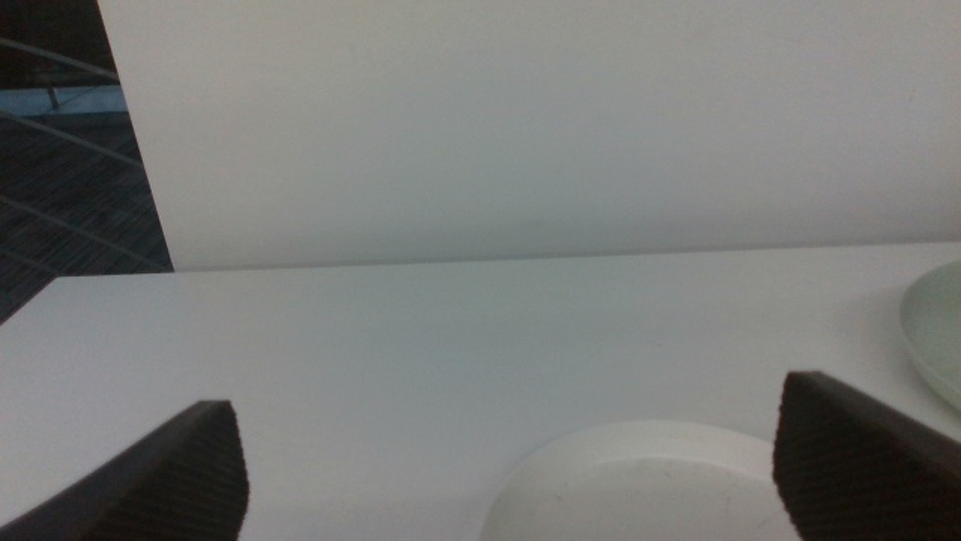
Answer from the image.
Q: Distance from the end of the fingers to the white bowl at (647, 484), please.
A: Looks like 25.6 cm.
